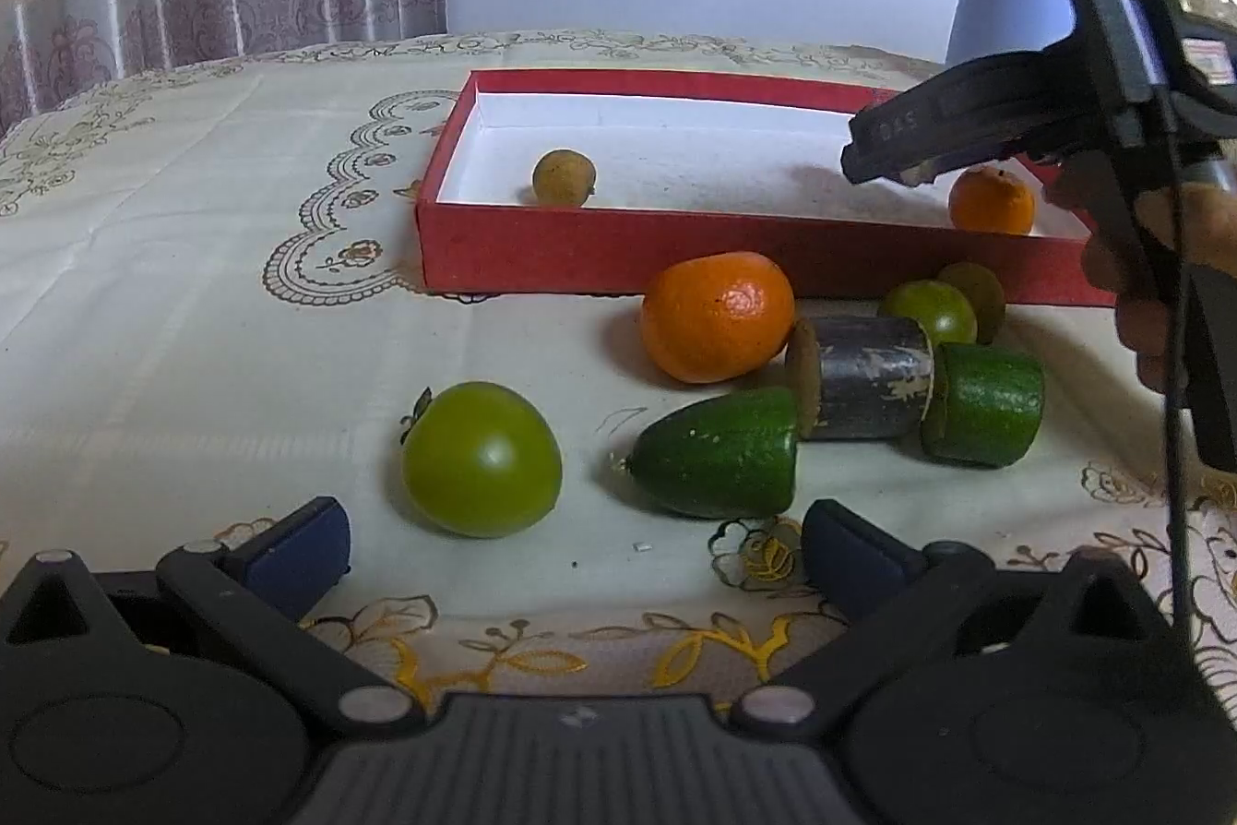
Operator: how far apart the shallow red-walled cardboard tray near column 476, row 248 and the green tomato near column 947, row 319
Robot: Just about 0.156 meters.
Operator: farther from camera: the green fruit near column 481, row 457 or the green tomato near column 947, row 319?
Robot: the green tomato
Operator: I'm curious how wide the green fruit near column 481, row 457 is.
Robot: I'd estimate 0.034 meters.
